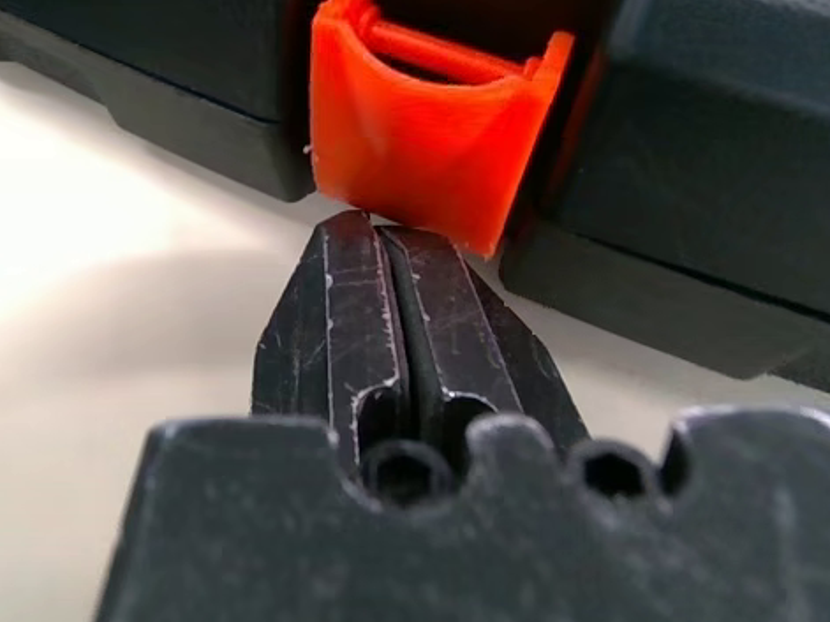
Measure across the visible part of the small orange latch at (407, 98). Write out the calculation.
Actual span ≈ 2.6 cm
Opposite edges: (309, 60), (534, 148)
Span in pixels = √((534 - 309)² + (148 - 60)²) = 242 px
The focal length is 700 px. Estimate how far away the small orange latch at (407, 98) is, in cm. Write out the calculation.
Depth = focal length · actual span / span in pixels = 700 · 2.6 / 242 = 7.5 cm
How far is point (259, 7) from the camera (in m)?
0.077
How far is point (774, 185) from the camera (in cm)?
6.6
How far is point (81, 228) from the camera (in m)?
0.124
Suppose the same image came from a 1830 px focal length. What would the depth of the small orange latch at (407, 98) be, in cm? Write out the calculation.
Depth = focal length · actual span / span in pixels = 1830 · 2.6 / 242 = 19.7 cm
